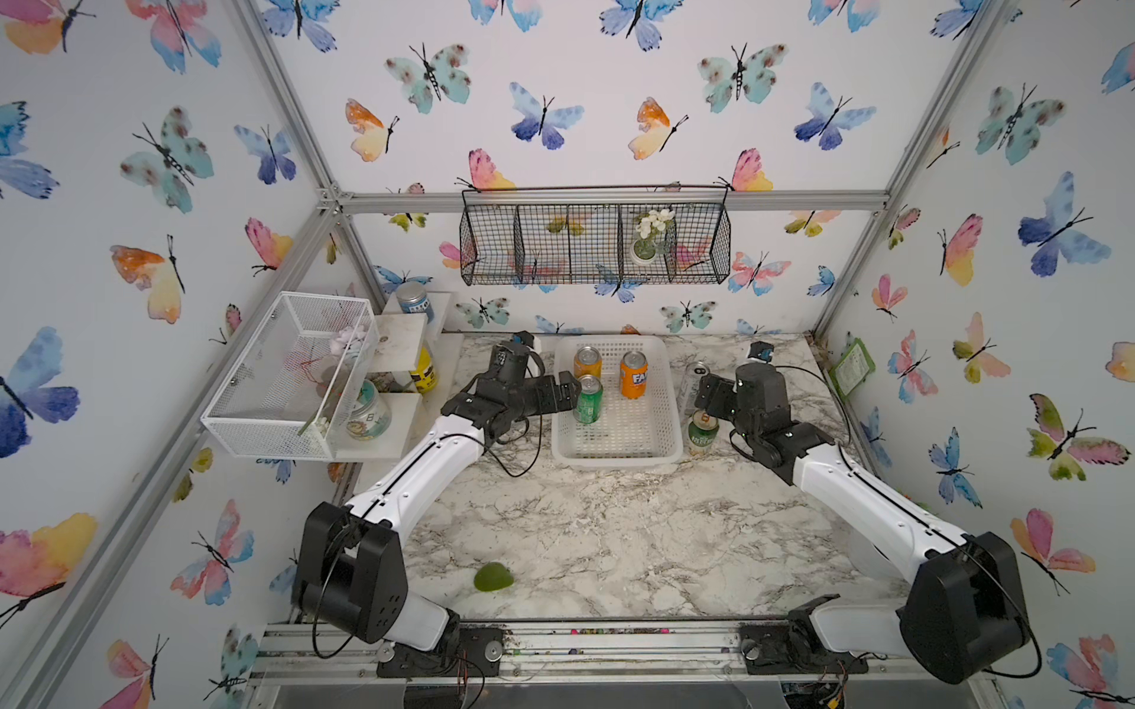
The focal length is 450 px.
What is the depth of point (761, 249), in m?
1.073
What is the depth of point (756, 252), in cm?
108.1
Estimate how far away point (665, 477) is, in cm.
96.6
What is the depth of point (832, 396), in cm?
110.0
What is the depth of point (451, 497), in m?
0.941
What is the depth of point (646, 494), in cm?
93.9
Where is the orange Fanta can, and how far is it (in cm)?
(634, 364), 101.6 cm
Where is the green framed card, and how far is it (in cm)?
(856, 363), 110.3 cm
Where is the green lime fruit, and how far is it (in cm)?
(497, 573), 82.1 cm
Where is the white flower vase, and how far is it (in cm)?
(653, 228), 90.9 cm
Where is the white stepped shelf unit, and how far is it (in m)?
(434, 334), 1.021 m
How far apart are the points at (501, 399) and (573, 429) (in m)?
0.411
